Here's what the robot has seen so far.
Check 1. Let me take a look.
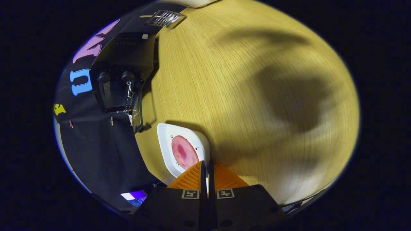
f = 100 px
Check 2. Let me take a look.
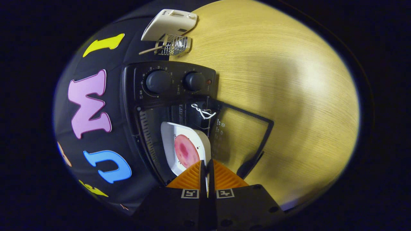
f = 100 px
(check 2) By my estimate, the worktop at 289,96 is 12.6 centimetres from the camera.
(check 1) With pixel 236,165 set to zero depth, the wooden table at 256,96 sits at -2.6 centimetres.
